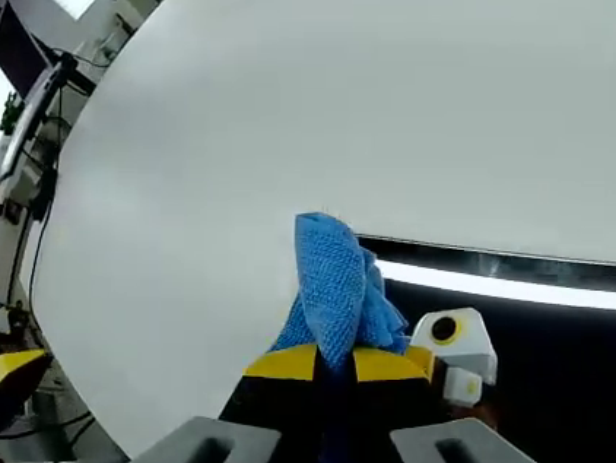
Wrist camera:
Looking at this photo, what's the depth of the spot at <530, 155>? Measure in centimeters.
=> About 12.8 centimeters from the camera.
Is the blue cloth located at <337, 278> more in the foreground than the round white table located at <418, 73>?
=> Yes.
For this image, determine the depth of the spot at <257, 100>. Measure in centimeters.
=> That's 22.7 centimeters.
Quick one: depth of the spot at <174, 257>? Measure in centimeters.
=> Depth: 20.8 centimeters.
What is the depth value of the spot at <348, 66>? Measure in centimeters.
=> Estimated at 20.0 centimeters.
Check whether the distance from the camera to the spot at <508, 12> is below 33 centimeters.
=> Yes.
